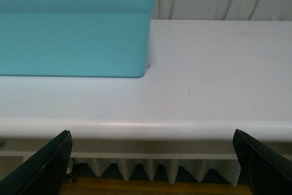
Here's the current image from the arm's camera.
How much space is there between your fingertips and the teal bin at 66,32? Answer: Approx. 0.219 m.
